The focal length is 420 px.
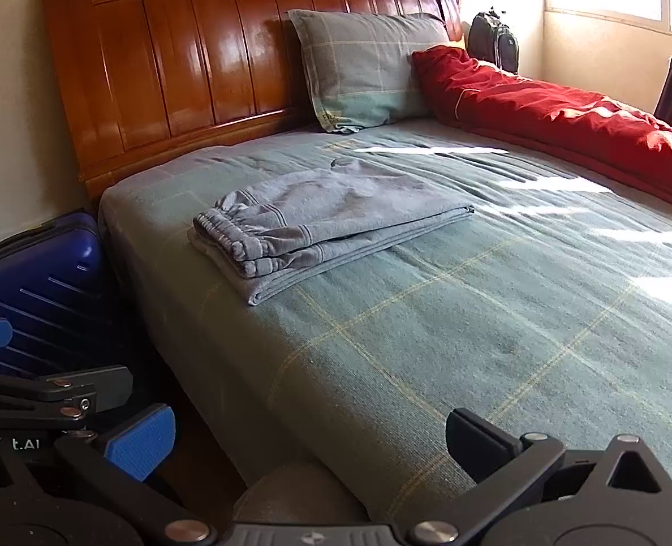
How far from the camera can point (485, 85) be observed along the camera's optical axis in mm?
1127

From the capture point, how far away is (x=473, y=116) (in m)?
1.066

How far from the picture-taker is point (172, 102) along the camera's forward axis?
3.054 ft

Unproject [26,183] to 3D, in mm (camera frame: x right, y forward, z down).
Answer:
(-785, 852, -252)

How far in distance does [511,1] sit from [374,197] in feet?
7.060

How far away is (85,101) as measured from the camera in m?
0.787

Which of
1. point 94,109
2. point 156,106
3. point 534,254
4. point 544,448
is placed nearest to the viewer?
point 544,448

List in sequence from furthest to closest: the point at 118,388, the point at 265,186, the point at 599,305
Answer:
1. the point at 265,186
2. the point at 599,305
3. the point at 118,388

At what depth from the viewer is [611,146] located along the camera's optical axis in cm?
77.7

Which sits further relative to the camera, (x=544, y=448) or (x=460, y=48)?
(x=460, y=48)

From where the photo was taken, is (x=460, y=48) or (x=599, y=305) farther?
(x=460, y=48)

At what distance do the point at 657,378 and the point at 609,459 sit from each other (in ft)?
1.060

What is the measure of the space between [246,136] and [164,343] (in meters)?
0.657

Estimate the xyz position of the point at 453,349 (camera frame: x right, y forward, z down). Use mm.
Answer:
(100, 344, 64)

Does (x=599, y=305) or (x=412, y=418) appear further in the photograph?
(x=599, y=305)

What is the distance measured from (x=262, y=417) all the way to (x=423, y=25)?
1365 millimetres

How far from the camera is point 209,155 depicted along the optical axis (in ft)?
3.051

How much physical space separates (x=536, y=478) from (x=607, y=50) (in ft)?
9.058

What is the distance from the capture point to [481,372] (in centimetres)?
31.9

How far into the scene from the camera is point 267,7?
100.1cm

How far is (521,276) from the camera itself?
0.441m

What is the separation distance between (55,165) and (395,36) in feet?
3.391

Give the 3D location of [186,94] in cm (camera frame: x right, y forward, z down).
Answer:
(-36.5, 94.7, -45.7)
